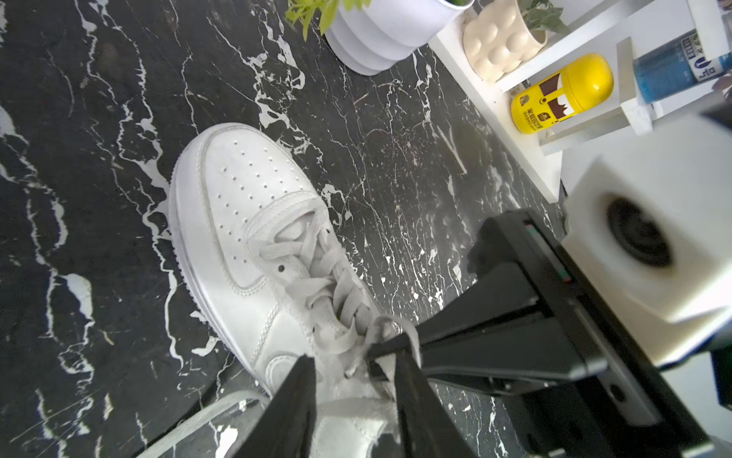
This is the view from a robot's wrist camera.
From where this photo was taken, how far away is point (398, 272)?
About 28 centimeters

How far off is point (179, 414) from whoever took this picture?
About 17 centimeters

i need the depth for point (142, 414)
About 16 centimeters

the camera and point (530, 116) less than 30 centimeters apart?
Nope

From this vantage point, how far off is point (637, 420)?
About 10 centimeters

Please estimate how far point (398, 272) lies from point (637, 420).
About 20 centimeters

